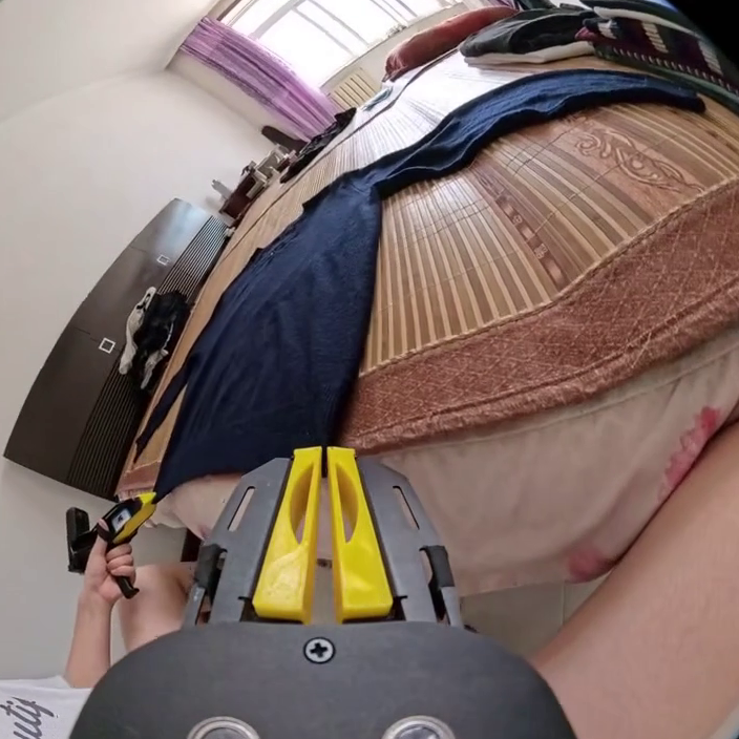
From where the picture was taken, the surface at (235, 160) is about 3019 mm away.
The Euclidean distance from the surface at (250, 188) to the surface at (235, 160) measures 1187 mm.
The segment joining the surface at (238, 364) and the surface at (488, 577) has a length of 468 mm.
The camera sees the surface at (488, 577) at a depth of 196 mm.
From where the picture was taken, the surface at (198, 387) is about 574 mm away.
